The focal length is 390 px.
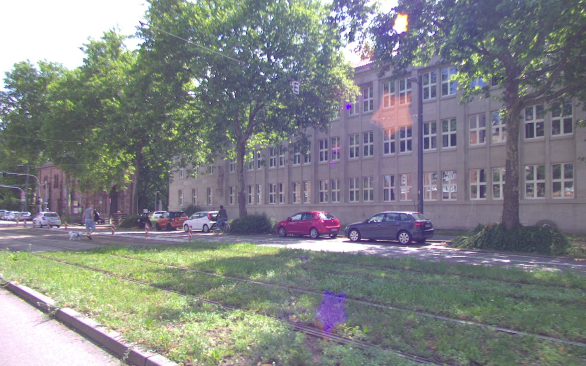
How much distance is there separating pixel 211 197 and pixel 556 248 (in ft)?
123

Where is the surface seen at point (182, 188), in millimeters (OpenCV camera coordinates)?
(-13824, 644, 49920)

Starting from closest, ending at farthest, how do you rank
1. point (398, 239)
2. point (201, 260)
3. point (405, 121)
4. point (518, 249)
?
point (201, 260) < point (518, 249) < point (398, 239) < point (405, 121)

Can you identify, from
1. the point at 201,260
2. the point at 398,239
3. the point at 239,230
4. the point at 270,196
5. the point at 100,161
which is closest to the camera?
the point at 201,260

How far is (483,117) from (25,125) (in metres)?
54.9

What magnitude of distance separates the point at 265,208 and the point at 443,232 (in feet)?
65.8

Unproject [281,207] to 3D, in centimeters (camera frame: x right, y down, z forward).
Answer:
(-103, 231, 3672)

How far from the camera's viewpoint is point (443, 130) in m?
27.5

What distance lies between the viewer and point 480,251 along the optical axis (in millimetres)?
14003

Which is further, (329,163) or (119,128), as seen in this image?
(329,163)

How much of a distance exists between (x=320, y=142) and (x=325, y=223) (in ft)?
51.2

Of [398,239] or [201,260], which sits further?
[398,239]

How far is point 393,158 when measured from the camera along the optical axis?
1137 inches

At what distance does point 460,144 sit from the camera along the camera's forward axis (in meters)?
25.0

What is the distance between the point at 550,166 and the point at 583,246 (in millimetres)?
10372

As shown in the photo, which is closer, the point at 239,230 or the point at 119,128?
the point at 239,230

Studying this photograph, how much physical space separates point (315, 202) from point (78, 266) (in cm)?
2518

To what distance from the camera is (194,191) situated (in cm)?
4849

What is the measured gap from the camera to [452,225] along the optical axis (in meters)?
25.0

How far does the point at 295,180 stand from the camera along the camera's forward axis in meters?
36.1

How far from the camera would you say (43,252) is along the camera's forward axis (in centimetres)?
1339

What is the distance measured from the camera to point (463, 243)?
49.2ft

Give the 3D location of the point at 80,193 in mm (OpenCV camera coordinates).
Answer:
(-30515, 1452, 58277)
